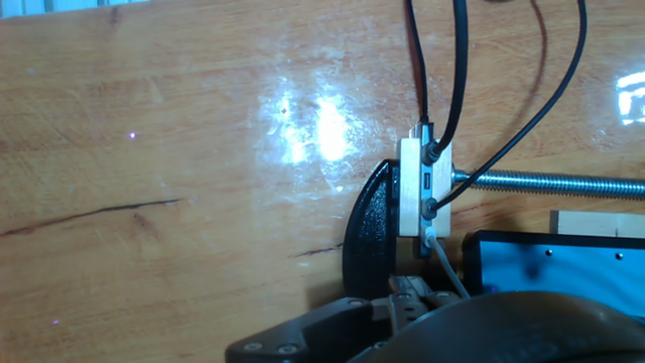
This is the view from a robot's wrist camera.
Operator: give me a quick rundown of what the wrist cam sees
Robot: A glossy wooden surface fills most of the view, with bright light reflections near the middle. On the right, several cables plug into a slim device by a pale block, next to a curved black part and a metal rod. A blue panel with a black frame is at lower right, and dark gripper parts cover the bottom edge.
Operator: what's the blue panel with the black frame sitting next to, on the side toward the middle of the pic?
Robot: the hub-like device with cables plugged in
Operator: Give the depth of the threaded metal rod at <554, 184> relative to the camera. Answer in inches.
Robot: 13.9 in.
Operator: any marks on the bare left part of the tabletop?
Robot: dark crack-like streaks in the wood grain
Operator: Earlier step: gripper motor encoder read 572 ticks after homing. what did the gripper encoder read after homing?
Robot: It read 572 ticks after homing.
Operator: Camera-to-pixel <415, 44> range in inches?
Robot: 14.6 in.
